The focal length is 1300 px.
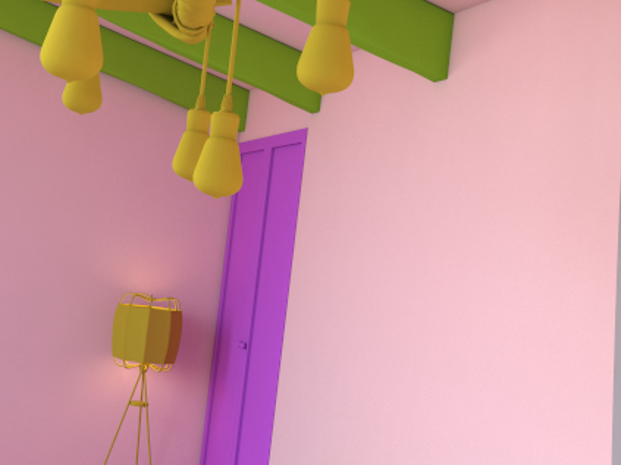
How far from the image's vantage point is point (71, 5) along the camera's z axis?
6.84 ft

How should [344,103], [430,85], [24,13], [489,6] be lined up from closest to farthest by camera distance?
[489,6] → [430,85] → [344,103] → [24,13]

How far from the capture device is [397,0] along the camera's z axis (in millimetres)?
5386

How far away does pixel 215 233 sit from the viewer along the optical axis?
8953mm

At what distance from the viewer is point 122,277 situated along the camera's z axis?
878 cm

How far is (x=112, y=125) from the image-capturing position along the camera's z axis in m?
8.74

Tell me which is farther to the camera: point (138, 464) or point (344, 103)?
point (138, 464)

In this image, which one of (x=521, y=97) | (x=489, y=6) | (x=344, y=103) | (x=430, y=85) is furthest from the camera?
(x=344, y=103)

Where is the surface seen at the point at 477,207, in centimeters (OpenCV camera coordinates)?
(64, -10, 501)

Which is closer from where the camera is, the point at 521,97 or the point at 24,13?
the point at 521,97

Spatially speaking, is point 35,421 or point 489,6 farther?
point 35,421

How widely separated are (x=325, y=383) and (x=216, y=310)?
2.53 m

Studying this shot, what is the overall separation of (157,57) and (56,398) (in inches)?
93.2

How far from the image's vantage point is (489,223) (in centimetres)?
489

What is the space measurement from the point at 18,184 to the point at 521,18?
465 cm

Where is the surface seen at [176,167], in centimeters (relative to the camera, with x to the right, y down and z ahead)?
(-32, -16, 315)

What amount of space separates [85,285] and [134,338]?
25.0 inches

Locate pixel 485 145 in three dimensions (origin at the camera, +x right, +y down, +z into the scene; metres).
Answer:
(0.67, -0.33, 5.01)

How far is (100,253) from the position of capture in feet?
28.6

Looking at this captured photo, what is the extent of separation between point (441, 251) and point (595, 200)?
123 cm

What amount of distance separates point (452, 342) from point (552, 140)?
1008mm

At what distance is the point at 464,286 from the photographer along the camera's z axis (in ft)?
16.6

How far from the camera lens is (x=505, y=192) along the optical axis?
478 centimetres
